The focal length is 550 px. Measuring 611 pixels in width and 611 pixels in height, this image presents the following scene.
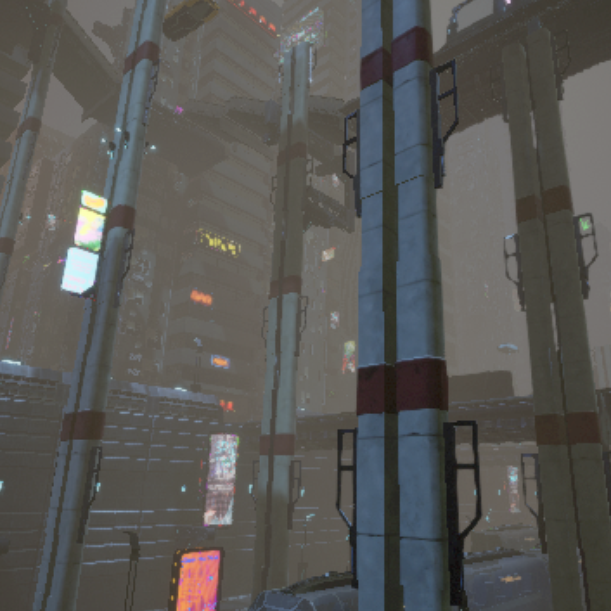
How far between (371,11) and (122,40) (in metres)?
59.0

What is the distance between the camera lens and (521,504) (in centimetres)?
7501

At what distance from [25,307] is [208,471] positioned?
38842 mm

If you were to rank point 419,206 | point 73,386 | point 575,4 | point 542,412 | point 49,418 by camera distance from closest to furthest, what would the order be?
point 419,206 < point 542,412 < point 73,386 < point 575,4 < point 49,418

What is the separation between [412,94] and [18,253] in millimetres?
68180

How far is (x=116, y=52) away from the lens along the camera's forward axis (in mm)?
64899

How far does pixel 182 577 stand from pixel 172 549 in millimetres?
2147

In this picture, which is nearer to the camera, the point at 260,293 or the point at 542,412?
the point at 542,412

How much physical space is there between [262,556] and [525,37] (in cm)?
2949

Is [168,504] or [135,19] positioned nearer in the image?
[135,19]

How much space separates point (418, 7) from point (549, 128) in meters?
10.7

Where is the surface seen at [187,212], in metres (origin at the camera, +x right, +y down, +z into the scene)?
(-11.92, -9.69, 58.05)

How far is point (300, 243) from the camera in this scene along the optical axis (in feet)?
109

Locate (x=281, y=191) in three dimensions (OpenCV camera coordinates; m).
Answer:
(-1.41, -7.24, 35.11)

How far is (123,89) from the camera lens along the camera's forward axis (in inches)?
1113

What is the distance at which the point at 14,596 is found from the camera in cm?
3074

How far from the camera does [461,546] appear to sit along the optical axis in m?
10.6

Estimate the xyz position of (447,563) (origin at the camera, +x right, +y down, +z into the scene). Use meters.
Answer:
(2.79, 5.02, 10.64)

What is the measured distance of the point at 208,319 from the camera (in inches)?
2186

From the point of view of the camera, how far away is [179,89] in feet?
203

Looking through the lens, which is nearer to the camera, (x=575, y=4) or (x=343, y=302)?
(x=575, y=4)

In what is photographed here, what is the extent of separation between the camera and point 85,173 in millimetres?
64057

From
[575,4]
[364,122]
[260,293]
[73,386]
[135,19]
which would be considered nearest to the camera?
[364,122]
